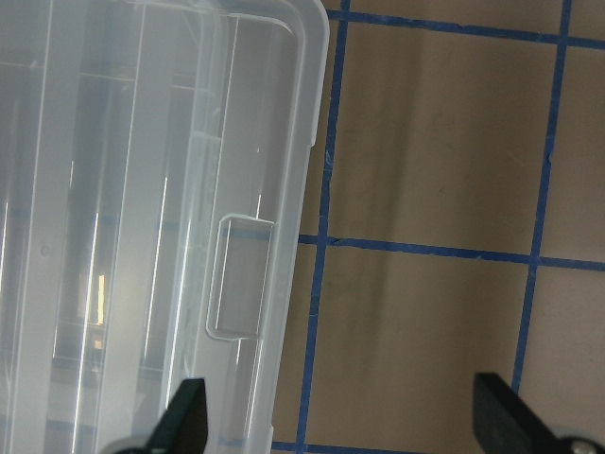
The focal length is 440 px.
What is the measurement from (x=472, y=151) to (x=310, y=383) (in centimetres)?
31.2

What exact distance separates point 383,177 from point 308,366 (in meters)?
0.226

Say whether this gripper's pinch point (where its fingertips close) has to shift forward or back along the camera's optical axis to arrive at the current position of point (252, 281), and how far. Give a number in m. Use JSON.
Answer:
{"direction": "forward", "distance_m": 0.323}

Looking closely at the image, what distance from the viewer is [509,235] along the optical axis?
486 millimetres

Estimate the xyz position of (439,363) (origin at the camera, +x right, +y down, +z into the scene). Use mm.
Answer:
(152, 155, 497)

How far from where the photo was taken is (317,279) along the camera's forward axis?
19.09 inches

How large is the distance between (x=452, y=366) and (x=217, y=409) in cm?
26.9

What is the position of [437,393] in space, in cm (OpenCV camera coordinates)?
(15.1, 19.0, 50.1)

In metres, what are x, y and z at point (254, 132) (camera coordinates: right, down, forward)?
(-0.053, -0.100, 0.468)

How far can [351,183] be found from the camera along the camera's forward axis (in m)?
0.476

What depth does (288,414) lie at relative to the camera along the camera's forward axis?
49.9cm

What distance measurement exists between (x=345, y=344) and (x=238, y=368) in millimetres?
122

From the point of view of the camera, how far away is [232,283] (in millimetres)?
483

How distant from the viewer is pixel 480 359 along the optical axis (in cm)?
49.8

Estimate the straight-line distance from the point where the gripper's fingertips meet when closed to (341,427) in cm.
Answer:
38.3

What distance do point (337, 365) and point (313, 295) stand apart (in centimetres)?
8.5

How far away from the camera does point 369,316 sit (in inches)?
19.29

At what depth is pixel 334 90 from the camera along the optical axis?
0.466 metres

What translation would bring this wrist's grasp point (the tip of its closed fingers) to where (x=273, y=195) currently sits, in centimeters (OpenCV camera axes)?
(-4.5, -9.2, 31.5)

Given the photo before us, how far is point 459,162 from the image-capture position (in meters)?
0.477

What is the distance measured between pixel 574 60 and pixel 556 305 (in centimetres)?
26.9

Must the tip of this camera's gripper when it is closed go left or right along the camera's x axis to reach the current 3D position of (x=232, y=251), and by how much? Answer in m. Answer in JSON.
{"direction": "left", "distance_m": 0.091}
